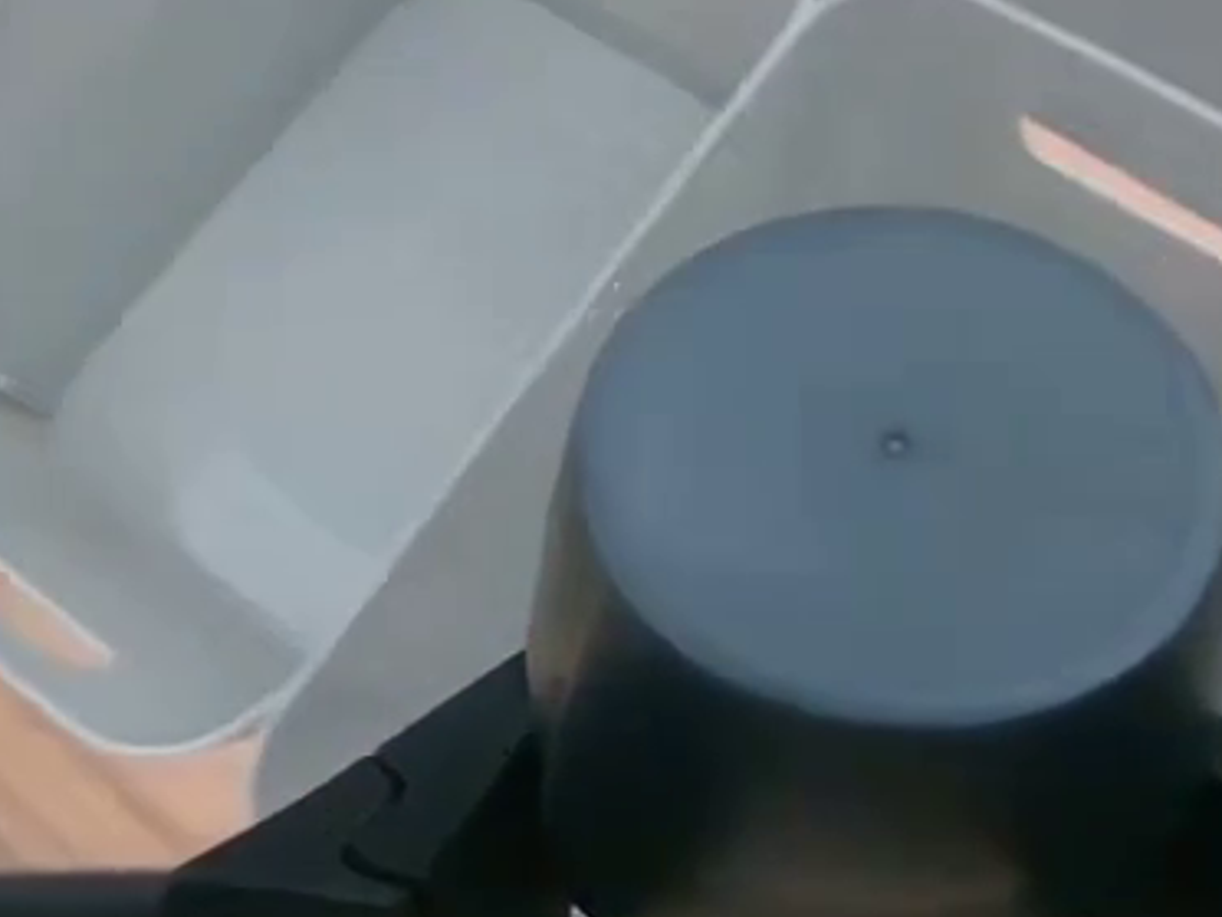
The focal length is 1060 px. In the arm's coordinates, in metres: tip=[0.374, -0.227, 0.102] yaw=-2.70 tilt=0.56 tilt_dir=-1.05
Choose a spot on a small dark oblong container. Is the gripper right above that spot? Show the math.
Small dark oblong container: pixel (895, 547)
Spot straight below the gripper: (839, 652)
Offset right in the picture ≈ 0.001 m
Offset up in the picture ≈ 0.005 m
Picture right, in the arm's axes = (cos(yaw), sin(yaw)) = (cos(-2.70), sin(-2.70)) = (-0.904, -0.427)
Picture up, in the arm's axes = (-sin(yaw), cos(yaw)) = (0.427, -0.904)
Move = offset right × picture right + offset up × picture up = 0.001 × (-0.904, -0.427) + 0.005 × (0.427, -0.904) = (0.001, -0.005) m
Target = tip + move = (0.374, -0.227) + (0.001, -0.005) = (0.375, -0.232) m
Distance to move = √(0.001² + (-0.005)²) = 0.005 m
Lined up (within 0.02 m)? 0.005 < 0.02, so yes
